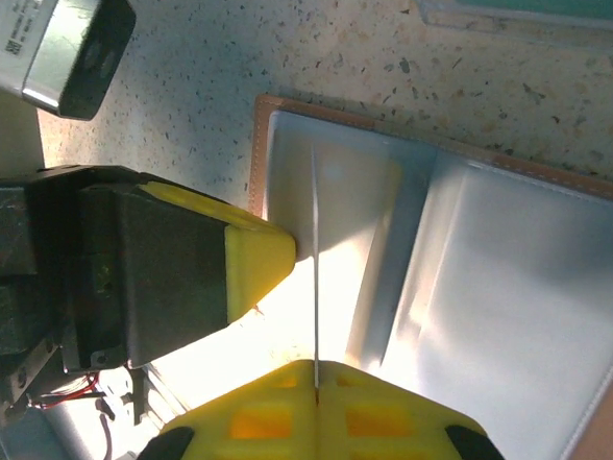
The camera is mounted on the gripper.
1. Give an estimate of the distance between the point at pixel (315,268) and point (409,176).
About 0.051m.
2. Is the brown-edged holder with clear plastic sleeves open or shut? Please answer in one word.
Open
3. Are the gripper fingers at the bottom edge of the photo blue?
No, they are yellow.
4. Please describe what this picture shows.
Yellow gripper fingers hold a thin, upright object above a brown-edged holder with clear plastic sleeves on a speckled surface, while a black and yellow robotic gripper is visible at the left.
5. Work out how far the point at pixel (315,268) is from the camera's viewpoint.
About 0.158m.
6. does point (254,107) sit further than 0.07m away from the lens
Yep.
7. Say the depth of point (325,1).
About 0.145m.
